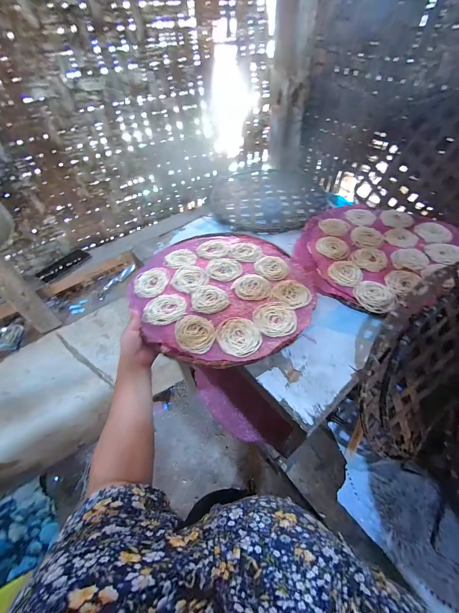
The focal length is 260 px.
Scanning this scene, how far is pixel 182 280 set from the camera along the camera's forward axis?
0.563 m

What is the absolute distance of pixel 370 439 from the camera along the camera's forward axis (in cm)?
47.5

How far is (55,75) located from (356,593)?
3.285 feet

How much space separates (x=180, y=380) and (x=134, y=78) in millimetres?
1324

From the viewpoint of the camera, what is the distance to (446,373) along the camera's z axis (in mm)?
507

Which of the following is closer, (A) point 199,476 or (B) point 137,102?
(B) point 137,102

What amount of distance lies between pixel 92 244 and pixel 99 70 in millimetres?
453

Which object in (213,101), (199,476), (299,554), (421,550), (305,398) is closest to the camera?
(299,554)

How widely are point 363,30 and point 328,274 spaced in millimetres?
658

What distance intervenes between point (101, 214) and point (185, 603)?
2.961 ft

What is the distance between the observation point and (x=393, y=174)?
2.488 feet

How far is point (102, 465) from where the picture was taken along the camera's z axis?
36.1 centimetres

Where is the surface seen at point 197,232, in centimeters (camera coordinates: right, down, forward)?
(-8.9, -20.6, 72.1)

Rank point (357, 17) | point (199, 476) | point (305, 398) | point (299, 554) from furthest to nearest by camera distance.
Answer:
point (199, 476), point (357, 17), point (305, 398), point (299, 554)

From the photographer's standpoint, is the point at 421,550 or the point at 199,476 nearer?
the point at 421,550

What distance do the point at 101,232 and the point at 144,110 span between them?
14.87 inches

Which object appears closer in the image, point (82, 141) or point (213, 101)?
point (82, 141)

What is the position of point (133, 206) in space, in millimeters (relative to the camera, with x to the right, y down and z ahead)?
(-325, -341, 876)

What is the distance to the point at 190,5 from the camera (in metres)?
0.659

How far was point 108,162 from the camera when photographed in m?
0.758

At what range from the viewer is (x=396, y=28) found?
2.030 ft

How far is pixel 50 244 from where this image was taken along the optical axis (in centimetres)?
77.7

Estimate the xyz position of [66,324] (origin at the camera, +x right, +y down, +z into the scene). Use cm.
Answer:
(-50.3, 5.4, 79.5)
